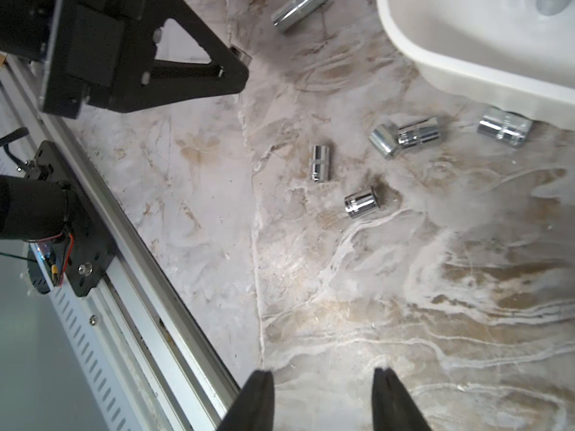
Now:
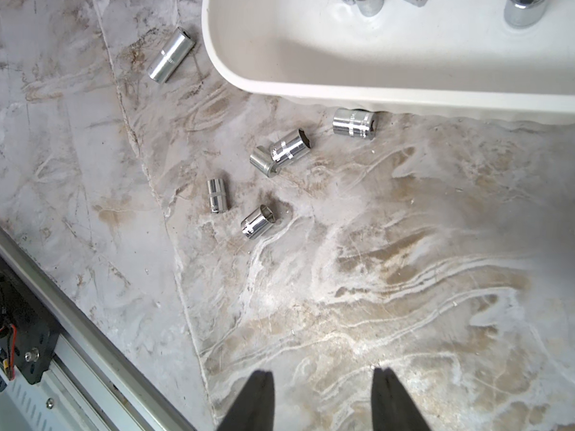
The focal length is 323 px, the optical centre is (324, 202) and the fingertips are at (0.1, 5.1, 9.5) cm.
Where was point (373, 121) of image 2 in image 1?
[530, 130]
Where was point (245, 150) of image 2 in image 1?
[360, 124]
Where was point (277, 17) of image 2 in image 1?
out of view
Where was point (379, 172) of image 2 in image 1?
[516, 186]
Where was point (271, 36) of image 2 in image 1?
[424, 9]
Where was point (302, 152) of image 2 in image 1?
[431, 142]
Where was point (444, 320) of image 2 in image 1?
[559, 363]
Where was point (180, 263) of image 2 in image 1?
[260, 221]
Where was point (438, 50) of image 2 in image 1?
out of view
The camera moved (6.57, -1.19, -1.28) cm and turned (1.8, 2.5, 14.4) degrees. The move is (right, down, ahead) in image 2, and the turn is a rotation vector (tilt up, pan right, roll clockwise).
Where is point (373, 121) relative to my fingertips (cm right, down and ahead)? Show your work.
Match in image 1: (530, 130)
Lens distortion: small
With the camera's turn undone = (530, 130) rotated by (-1.8, -2.5, -14.4) degrees = (487, 97)
Shift in x = 487 - 373 = 114 px
Pixels from centre = 487 - 324 = 163 px
Depth = (focal length × move right - pixels from centre × move ahead) / shift = (323 × 6.57 - 163 × (-1.28)) / 114 = (2122.11 - (-208.64)) / 114 = 2330.75 / 114 = 20.4 cm
Right of the camera ≈ 3.1 cm
Down from the camera ≈ -4.8 cm
From the fingertips = (right, down, depth) - fingertips = (3.1, -4.8, 20.4) - (0.1, 5.1, 9.5) = (3.0, -9.9, 10.9) cm
Between the fingers? no
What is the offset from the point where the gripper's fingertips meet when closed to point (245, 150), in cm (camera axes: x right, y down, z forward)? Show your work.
Match in image 1: (360, 124)
Lens distortion: small
With the camera's turn undone = (360, 124) rotated by (-1.8, -2.5, -14.4) degrees = (327, 130)
Shift in x = 327 - 245 = 82 px
Pixels from centre = 327 - 324 = 3 px
Depth = (focal length × move right - pixels from centre × move ahead) / shift = (323 × 6.57 - 3 × (-1.28)) / 82 = (2122.11 - (-3.84)) / 82 = 2125.95 / 82 = 25.9 cm
Right of the camera ≈ -6.3 cm
Down from the camera ≈ -3.9 cm
From the fingertips = (right, down, depth) - fingertips = (-6.3, -3.9, 25.9) - (0.1, 5.1, 9.5) = (-6.4, -9.0, 16.4) cm
Between the fingers? no
